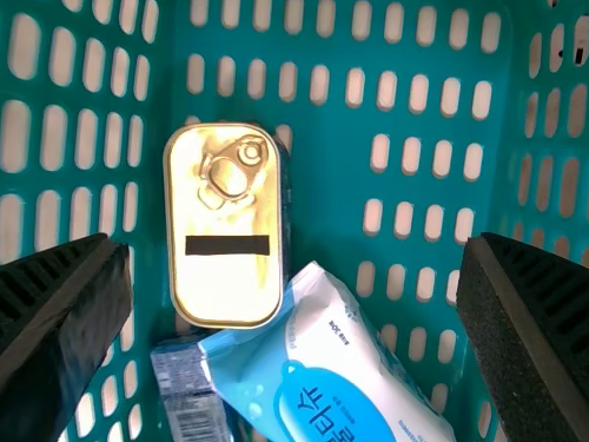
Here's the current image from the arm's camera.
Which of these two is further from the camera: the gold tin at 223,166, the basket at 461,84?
the basket
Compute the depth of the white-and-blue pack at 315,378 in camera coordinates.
23.1 cm
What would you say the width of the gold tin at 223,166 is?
5.8 cm
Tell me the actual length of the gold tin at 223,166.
10.1 cm
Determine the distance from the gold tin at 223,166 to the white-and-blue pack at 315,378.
11.5 cm
